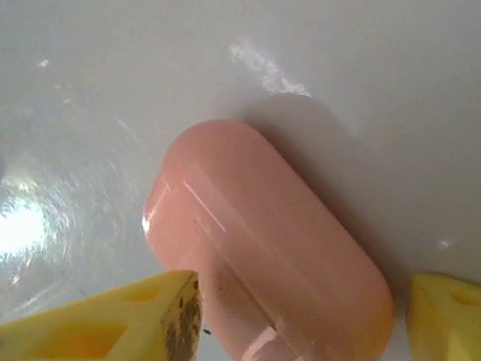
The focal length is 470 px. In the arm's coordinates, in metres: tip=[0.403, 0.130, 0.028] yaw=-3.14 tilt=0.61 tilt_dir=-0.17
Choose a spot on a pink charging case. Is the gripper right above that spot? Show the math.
Pink charging case: at (269, 255)
Spot straight below the gripper: (305, 293)
Gap right in the picture: about -0.002 m
Gap up in the picture: about 0.013 m
Picture right, in the arm's axes = (cos(yaw), sin(yaw)) = (cos(-3.14), sin(-3.14)) = (-1.000, -0.002)
Picture up, in the arm's axes = (-sin(yaw), cos(yaw)) = (0.002, -1.000)
Move = gap right * picture right + gap up * picture up = -0.002 * (-1.000, -0.002) + 0.013 * (0.002, -1.000) = (0.002, -0.013) m
Target = tip + move = (0.403, 0.130) + (0.002, -0.013) = (0.405, 0.117) m
Length of the move = sqrt(0.002^2 + (-0.013)^2) = 0.013 m
Lined up (within 0.02 m)? 0.013 < 0.02, so yes
